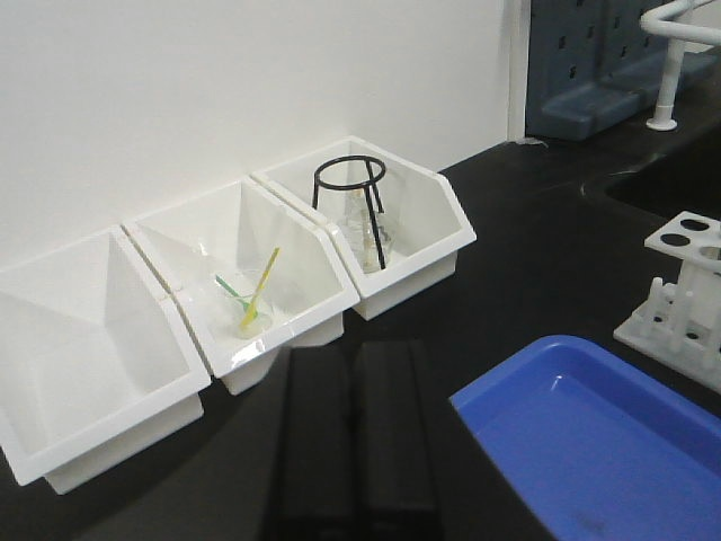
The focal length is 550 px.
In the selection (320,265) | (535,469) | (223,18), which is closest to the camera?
(535,469)

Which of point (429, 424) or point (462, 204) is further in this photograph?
point (462, 204)

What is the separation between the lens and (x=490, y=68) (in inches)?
33.50

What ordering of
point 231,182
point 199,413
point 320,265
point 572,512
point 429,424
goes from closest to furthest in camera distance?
1. point 429,424
2. point 572,512
3. point 199,413
4. point 320,265
5. point 231,182

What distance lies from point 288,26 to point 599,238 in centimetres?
44.5

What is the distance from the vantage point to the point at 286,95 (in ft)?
2.204

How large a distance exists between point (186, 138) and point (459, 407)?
408 mm

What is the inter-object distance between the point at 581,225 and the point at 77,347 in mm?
611

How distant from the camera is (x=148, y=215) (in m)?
0.624

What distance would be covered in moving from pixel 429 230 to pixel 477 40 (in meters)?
0.337

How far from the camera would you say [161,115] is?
59.7 cm

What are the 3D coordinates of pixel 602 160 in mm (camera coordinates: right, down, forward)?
(376, -131, 835)

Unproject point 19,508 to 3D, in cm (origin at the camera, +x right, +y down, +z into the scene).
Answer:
(-27.1, 21.4, 45.6)

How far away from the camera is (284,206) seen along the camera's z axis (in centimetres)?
59.7

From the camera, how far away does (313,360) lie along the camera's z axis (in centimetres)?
10.6

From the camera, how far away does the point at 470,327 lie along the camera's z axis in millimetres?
569

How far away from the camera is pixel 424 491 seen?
0.073 meters

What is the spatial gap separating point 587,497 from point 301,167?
18.68 inches

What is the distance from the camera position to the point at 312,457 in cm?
8.2

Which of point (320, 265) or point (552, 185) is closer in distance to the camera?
point (320, 265)

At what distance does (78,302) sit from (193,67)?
28.5 centimetres

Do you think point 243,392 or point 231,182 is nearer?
point 243,392

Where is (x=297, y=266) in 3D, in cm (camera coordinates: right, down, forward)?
(-5.6, 2.0, 59.2)
